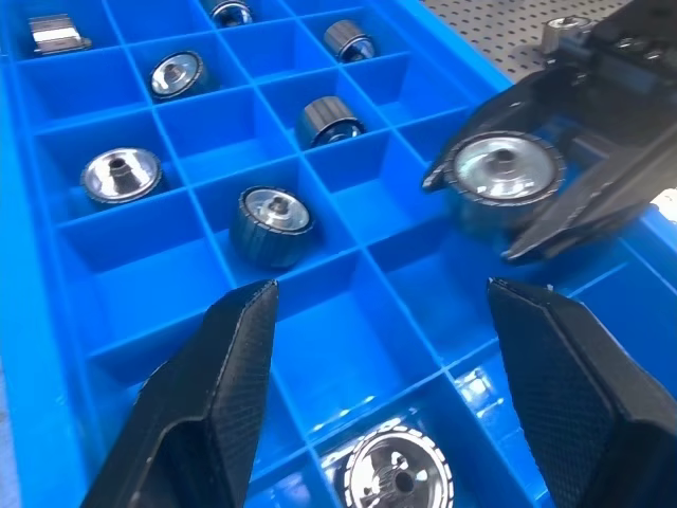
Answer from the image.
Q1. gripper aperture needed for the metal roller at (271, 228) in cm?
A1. 3.4

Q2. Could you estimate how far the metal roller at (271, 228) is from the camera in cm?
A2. 17.8

